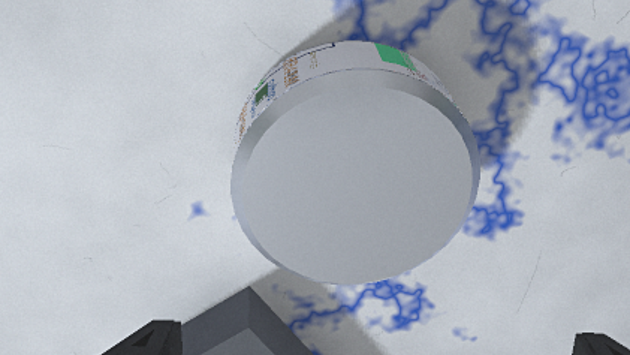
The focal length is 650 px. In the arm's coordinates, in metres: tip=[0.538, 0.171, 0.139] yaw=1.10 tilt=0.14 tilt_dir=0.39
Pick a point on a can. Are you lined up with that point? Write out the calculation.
Can: pixel (352, 164)
Where the gripper would land: (332, 137)
Gap right in the image ≈ 0.007 m
Gap up in the image ≈ -0.010 m
Image right, in the arm's axes = (cos(yaw), sin(yaw)) = (cos(1.10), sin(1.10)) = (0.454, 0.891)
Image up, in the arm's axes = (-sin(yaw), cos(yaw)) = (-0.891, 0.454)
Move = gap right × image right + gap up × image up = 0.007 × (0.454, 0.891) + (-0.010) × (-0.891, 0.454) = (0.012, 0.002) m
New position = tip + move = (0.538, 0.171) + (0.012, 0.002) = (0.550, 0.173) m
Distance to move = √(0.012² + 0.002²) = 0.012 m
Lined up (within 0.02 m)? 0.012 < 0.02, so yes
